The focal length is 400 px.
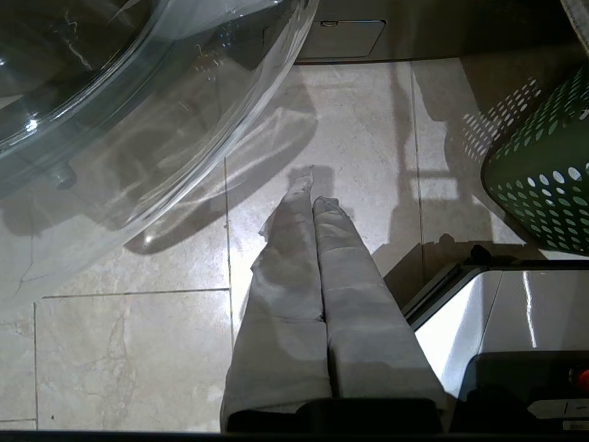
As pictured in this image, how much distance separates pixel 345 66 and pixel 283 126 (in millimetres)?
151

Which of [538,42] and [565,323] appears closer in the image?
[565,323]

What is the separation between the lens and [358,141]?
0.69m

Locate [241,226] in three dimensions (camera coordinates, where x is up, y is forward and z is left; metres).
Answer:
(-0.010, 0.667, 0.090)

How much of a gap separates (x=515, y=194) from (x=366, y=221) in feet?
0.74

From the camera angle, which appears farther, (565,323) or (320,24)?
(320,24)

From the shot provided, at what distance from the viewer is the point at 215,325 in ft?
2.15

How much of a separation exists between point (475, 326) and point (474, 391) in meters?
0.07

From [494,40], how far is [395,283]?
42.6 centimetres

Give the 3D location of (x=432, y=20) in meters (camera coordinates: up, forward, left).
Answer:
(0.283, 0.572, -0.194)

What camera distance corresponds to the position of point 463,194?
696mm

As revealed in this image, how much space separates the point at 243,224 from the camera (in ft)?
2.19

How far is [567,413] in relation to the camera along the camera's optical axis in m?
0.44

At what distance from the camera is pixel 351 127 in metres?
0.69

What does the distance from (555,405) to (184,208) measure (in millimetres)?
565

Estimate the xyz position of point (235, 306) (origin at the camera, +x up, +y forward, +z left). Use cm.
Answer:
(-14.2, 66.0, 10.0)

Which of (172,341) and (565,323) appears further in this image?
(172,341)

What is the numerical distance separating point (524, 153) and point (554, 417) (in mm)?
331

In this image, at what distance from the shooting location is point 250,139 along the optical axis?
68.4 cm

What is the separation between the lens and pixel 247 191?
0.67 m

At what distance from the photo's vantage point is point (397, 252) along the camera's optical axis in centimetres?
68.2
